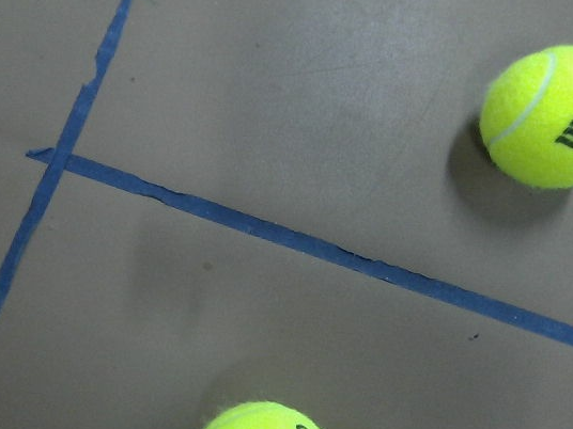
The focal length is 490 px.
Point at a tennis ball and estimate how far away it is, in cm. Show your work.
Pixel: (537, 110)
Edge pixels: (536, 52), (536, 186)
Span in the image = 186 - 52 = 134 px
Real span ≈ 6.4 cm
Depth = focal length × real span / span in the image = 490 × 6.4 / 134 = 23.4 cm
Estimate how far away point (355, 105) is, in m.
0.281
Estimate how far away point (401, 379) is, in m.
0.257
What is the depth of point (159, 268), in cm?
26.6
